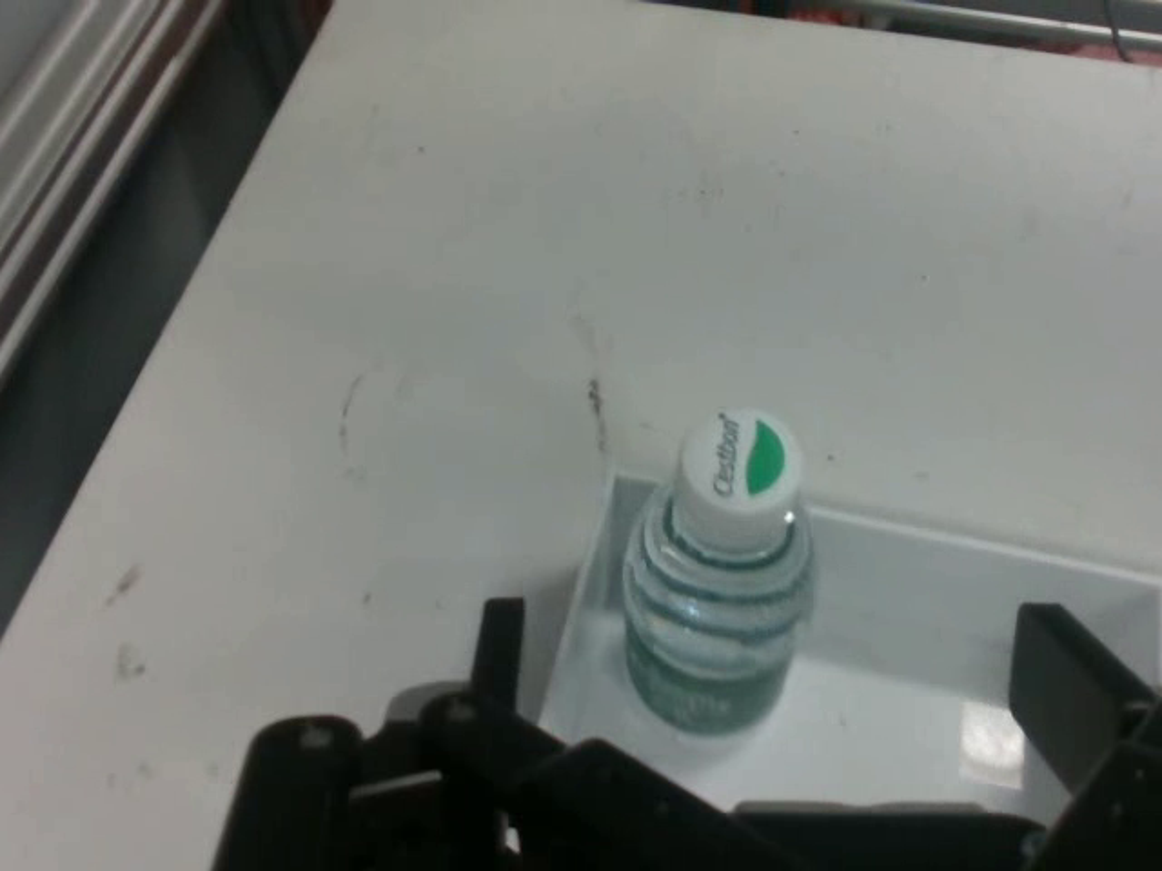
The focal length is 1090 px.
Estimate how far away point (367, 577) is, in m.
0.47
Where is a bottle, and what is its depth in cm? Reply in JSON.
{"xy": [719, 567], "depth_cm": 29.9}
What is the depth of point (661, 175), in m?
0.59
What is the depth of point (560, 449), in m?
0.50
